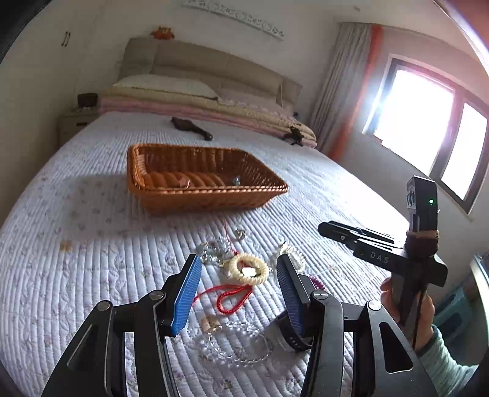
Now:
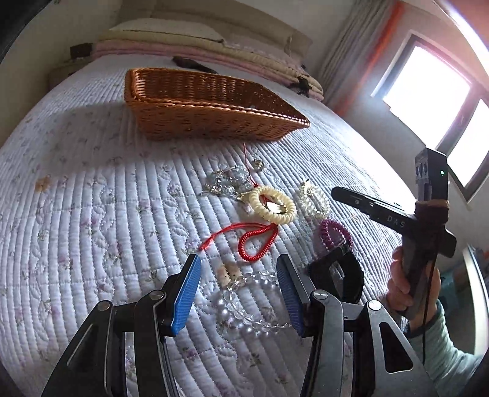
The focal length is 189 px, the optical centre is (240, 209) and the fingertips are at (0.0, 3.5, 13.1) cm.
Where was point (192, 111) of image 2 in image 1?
[182, 196]
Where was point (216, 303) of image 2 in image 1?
[199, 342]
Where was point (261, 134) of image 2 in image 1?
[244, 204]
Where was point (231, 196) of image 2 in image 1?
[215, 264]
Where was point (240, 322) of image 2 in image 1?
[216, 357]
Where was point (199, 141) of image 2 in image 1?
[192, 215]
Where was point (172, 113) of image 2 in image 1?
[166, 198]
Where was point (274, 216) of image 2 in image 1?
[247, 279]
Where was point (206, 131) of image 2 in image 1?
[197, 207]
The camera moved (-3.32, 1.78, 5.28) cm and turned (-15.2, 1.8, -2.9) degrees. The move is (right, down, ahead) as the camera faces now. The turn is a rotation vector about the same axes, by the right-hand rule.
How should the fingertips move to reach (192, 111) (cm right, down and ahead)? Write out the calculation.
Same point in image 1: (182, 196)
Lens distortion: too large to triangulate
Estimated depth ≈ 17.2 cm
Right of the camera ≈ -4.9 cm
Down from the camera ≈ -10.0 cm
From the fingertips = (right, down, depth) - fingertips = (-4.9, -10.0, 17.2) - (0.0, 3.5, 13.1) = (-4.9, -13.5, 4.1) cm
If I closed now, would that point be between the fingertips? no
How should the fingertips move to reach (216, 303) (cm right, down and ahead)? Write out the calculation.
Same point in image 1: (199, 342)
Lens distortion: too large to triangulate
Estimated depth ≈ 12.1 cm
Right of the camera ≈ -1.6 cm
Down from the camera ≈ 6.6 cm
From the fingertips = (right, down, depth) - fingertips = (-1.6, 6.6, 12.1) - (0.0, 3.5, 13.1) = (-1.6, 3.1, -1.0) cm
If I closed now, would that point be between the fingertips? no
